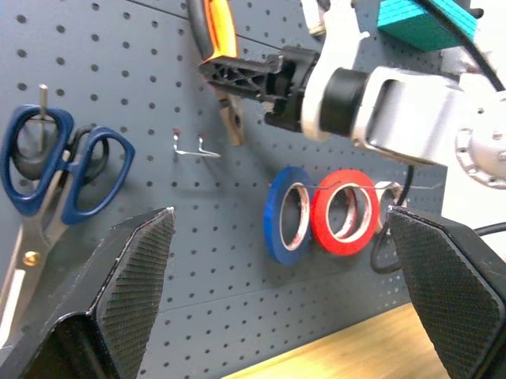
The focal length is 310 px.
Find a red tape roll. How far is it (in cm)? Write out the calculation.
Pixel: (341, 179)
Edges: (345, 170), (345, 255)
Apparent size = 255 - 170 = 85 px
True size ≈ 12.3 cm
Distance = focal length × true size / apparent size = 310 × 12.3 / 85 = 44.9 cm
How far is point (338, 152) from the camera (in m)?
0.447
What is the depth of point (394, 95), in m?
0.189
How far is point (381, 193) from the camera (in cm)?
50.4
